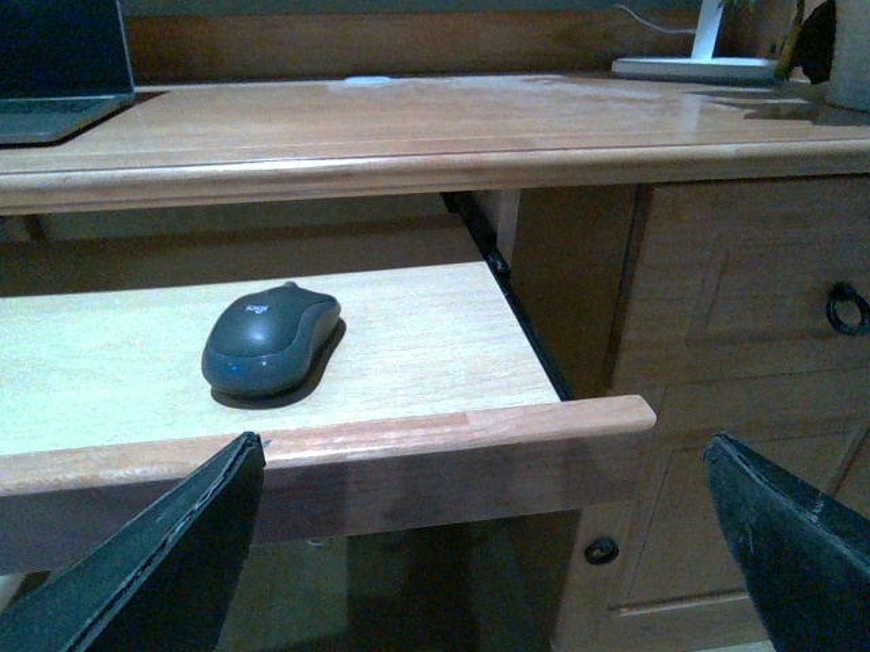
(1) whats the distance to the tray at <435, 328> from the gripper fingers
A: 115 mm
B: 437 mm
C: 224 mm
Solution: C
